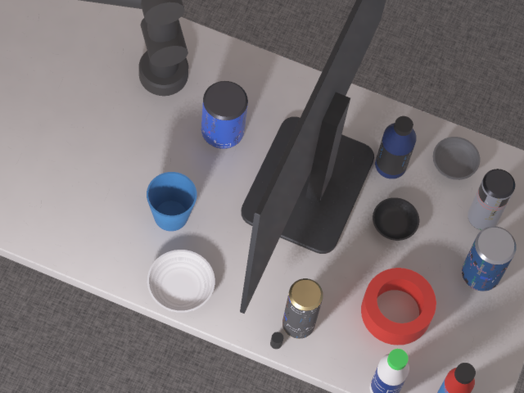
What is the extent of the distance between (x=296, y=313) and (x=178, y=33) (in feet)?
1.685

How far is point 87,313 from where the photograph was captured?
325.0cm

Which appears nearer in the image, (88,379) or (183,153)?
(183,153)

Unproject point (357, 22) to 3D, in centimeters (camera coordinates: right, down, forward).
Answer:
(14.0, -25.6, 220.2)

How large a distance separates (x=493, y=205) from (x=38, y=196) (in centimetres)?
74.6

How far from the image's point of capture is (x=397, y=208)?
2514 mm

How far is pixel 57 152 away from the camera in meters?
2.523

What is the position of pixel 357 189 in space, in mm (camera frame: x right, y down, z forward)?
(160, -12, 2520)

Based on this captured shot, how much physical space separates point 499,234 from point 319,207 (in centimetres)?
30.8

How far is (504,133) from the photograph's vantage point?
351.1 cm

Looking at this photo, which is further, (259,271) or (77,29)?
(77,29)

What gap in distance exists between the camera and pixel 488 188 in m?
2.398

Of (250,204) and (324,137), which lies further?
(250,204)

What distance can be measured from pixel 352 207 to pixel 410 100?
1074 millimetres

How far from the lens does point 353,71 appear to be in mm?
2451

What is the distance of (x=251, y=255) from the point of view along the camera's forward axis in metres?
2.112

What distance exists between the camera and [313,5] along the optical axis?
3.628 metres

